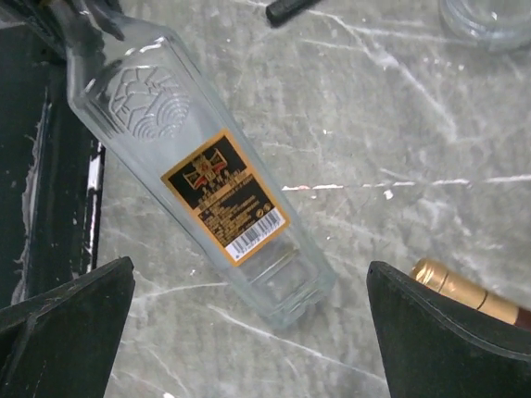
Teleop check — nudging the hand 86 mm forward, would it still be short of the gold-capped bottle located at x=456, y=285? No
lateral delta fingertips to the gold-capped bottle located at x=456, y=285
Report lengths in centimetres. About 12.6 cm to the right, I think.
